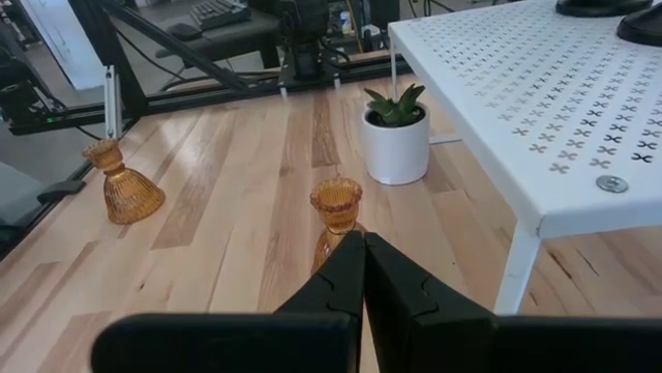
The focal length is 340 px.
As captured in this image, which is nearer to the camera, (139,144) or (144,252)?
(144,252)

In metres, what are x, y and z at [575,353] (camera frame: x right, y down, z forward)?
(0.026, 0.018, 0.036)

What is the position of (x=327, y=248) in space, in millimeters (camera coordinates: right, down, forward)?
(-3, 48, 272)

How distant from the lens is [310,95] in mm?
642

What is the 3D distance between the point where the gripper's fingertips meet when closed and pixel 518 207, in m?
0.068

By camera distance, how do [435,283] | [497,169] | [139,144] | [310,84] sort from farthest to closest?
[310,84] → [139,144] → [497,169] → [435,283]

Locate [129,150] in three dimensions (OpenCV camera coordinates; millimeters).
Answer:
(-340, -64, 565)

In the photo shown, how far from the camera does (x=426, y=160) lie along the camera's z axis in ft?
1.273

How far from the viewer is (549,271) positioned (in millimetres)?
271

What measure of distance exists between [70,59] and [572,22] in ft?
14.479

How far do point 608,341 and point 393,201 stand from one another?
0.334 m

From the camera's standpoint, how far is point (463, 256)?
295mm

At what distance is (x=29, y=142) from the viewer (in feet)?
2.155

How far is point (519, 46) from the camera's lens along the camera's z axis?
0.255m

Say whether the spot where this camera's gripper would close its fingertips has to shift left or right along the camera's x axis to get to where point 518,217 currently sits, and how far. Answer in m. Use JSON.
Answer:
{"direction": "right", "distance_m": 0.064}

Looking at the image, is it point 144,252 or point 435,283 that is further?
point 144,252

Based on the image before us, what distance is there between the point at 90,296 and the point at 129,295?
4.2cm

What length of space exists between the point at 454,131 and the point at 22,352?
512mm

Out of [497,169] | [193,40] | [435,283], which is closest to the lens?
[435,283]

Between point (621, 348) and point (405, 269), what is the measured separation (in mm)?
43

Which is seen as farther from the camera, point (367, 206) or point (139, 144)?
point (139, 144)

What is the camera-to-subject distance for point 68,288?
33.2cm

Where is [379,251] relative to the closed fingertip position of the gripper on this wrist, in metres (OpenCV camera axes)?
(0.002, -0.002, -0.021)

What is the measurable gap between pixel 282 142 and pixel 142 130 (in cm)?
31.1

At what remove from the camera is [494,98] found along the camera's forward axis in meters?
0.192

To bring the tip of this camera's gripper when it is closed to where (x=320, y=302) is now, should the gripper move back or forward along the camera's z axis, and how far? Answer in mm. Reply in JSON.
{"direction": "back", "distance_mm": 48}

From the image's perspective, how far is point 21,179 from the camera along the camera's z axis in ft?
1.744
